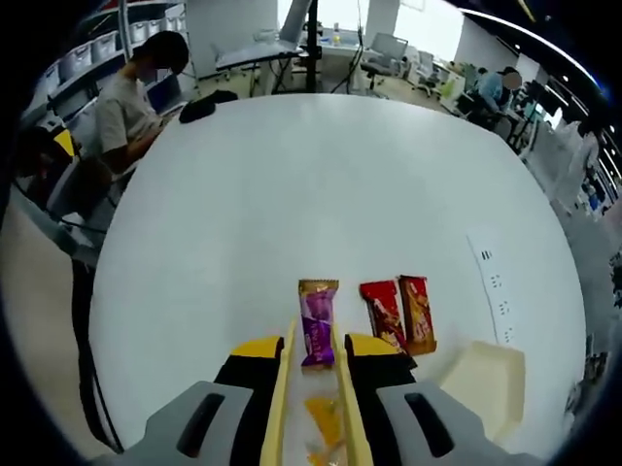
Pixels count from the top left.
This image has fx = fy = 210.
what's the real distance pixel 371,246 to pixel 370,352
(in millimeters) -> 155 millimeters
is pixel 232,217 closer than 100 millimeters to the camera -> no
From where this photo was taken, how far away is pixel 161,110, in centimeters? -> 175.7 centimeters
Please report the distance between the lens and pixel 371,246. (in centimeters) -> 22.2 centimeters
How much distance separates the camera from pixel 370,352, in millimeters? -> 78 millimeters
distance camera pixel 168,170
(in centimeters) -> 27.7 centimeters
